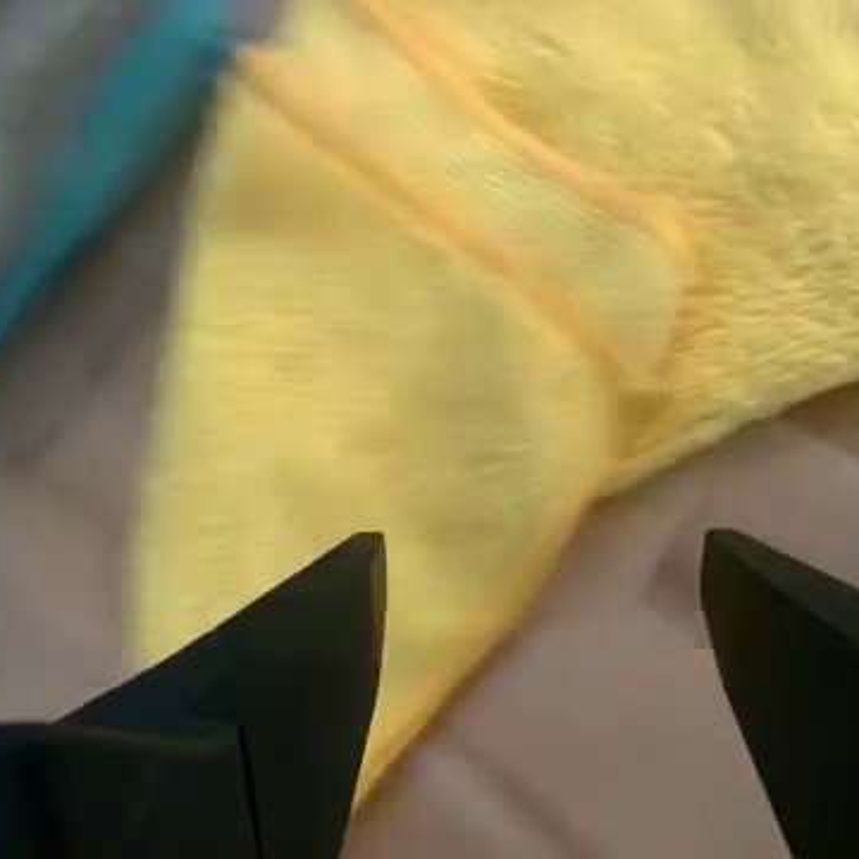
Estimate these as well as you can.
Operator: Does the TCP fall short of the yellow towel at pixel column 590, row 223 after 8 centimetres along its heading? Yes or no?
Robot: no
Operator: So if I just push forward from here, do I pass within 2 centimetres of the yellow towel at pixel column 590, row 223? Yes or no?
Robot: no
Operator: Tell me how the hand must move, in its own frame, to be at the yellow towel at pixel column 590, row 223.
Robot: right by 1.2 centimetres / up by 4.1 centimetres / forward by 6.3 centimetres
